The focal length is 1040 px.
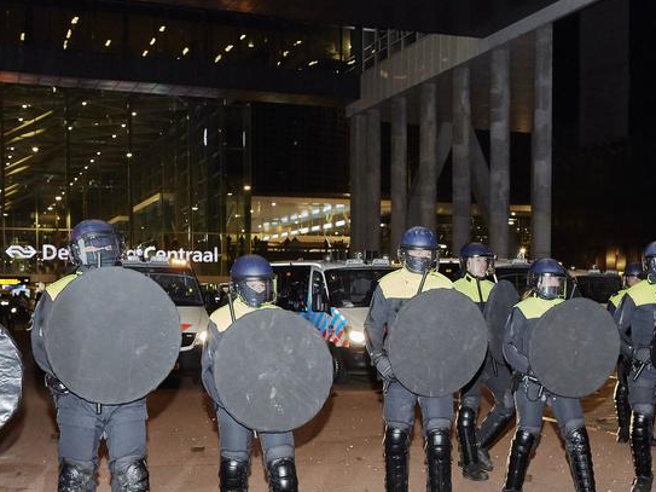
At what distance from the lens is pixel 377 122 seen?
114 ft

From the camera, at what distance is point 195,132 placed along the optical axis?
135 ft

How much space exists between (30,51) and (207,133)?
1036cm

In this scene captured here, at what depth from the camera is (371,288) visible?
13.1 metres

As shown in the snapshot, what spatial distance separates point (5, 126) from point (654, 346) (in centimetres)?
3323

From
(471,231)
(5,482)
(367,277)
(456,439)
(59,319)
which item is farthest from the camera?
(471,231)

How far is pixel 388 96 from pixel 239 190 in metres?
9.73

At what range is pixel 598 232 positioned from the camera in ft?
80.2

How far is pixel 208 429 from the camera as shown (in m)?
10.4

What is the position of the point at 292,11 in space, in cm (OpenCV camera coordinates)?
(-77, -537, 2439)

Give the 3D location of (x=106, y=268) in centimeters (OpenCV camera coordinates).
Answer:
(-106, 11, 516)

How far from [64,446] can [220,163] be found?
35.0 m

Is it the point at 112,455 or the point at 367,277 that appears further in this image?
the point at 367,277

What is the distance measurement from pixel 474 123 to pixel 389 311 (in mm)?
28291

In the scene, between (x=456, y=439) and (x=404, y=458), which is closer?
(x=404, y=458)

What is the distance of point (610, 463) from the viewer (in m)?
8.24

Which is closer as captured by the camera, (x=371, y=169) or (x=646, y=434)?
(x=646, y=434)

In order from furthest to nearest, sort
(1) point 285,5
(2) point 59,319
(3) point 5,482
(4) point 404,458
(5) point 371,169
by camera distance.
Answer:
(5) point 371,169
(1) point 285,5
(3) point 5,482
(4) point 404,458
(2) point 59,319

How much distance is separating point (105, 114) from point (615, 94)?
21199mm

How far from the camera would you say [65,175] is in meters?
37.4

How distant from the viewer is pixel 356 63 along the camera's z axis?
35.0 meters

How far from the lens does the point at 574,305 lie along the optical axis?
254 inches

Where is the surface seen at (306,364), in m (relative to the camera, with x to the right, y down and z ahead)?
(-0.11, 0.62, 5.46)
